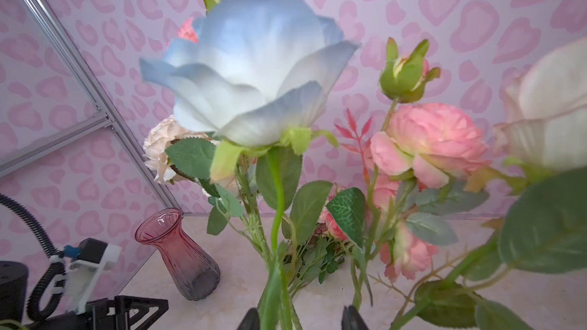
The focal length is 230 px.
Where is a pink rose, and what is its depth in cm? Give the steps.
Location: (431, 140)
Edge pixels: (415, 105), (440, 187)
Apparent size = √((440 - 415)² + (187 - 105)²) = 86 px
Physical size ≈ 4.7 cm
Distance from the camera = focal length · physical size / apparent size = 230 · 4.7 / 86 = 12.6 cm
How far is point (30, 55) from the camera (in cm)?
57.7
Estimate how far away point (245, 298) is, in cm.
55.7
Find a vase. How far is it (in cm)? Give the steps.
Location: (192, 268)
Edge pixels: (150, 216), (212, 290)
Apparent size = √((212 - 150)² + (290 - 216)²) = 97 px
Physical size ≈ 22.6 cm
Distance from the camera = focal length · physical size / apparent size = 230 · 22.6 / 97 = 53.6 cm
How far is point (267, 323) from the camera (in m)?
0.132
